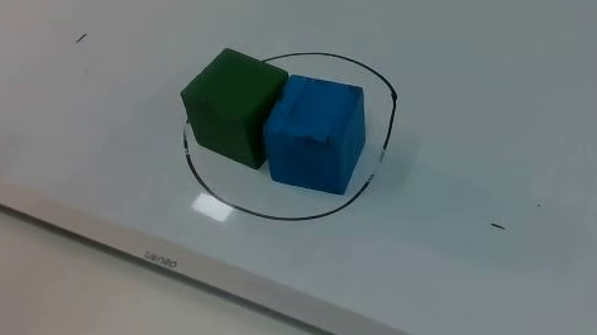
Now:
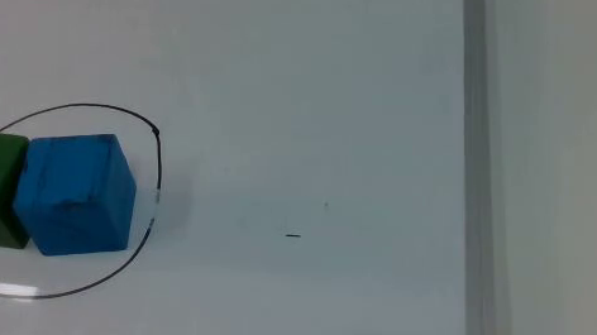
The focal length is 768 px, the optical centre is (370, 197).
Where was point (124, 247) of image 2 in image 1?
[342, 192]
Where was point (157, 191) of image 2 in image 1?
[382, 150]
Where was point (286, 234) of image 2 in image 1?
[490, 223]
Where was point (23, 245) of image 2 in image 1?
[258, 166]
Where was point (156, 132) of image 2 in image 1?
[394, 96]
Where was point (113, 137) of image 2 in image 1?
[360, 90]
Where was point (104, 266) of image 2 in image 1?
[320, 204]
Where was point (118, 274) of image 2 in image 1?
[330, 215]
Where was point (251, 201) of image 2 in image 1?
[465, 183]
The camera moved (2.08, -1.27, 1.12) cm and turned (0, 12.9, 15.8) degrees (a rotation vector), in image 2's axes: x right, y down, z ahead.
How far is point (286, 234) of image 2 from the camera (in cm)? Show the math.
Same point in image 1: (490, 223)
Lens distortion: small
Corrected for the turn = (490, 223) rotated by (0, -12.9, -15.8) degrees = (321, 213)
Parallax in x = 321 - 286 = 35 px
Pixels from centre = 321 - 370 = -49 px
Depth = (focal length * move right - pixels from centre * move ahead) / parallax = (768 * 2.08 - (-49) * 1.12) / 35 = (1597.44 - (-54.88)) / 35 = 1652.32 / 35 = 47.2 cm
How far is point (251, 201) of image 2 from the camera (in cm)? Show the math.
Same point in image 1: (465, 183)
Lens distortion: small
Corrected for the turn = (465, 183) rotated by (0, -12.9, -15.8) degrees = (286, 181)
Parallax in x = 286 - 251 = 35 px
Pixels from centre = 286 - 370 = -84 px
Depth = (focal length * move right - pixels from centre * move ahead) / parallax = (768 * 2.08 - (-84) * 1.12) / 35 = (1597.44 - (-94.08)) / 35 = 1691.52 / 35 = 48.3 cm
